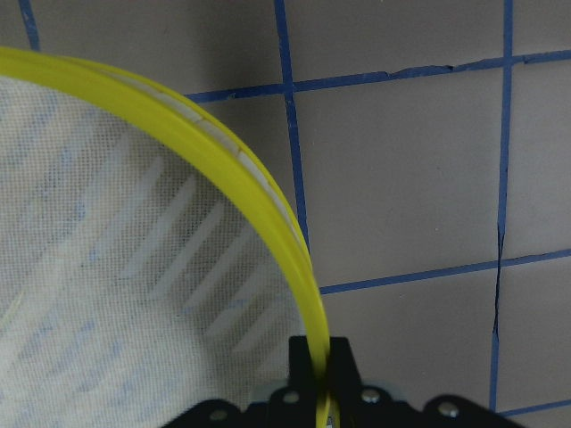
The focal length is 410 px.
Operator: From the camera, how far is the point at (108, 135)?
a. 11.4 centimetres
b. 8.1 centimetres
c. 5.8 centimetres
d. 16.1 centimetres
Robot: d.
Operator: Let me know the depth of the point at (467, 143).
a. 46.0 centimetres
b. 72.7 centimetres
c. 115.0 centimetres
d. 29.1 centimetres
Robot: a.
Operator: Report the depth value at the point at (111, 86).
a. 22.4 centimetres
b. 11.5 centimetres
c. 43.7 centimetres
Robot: b.
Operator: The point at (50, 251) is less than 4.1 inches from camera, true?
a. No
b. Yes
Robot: a.
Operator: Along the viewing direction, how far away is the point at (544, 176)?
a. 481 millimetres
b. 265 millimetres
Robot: a.
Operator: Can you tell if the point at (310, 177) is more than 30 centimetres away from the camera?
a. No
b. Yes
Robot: b.
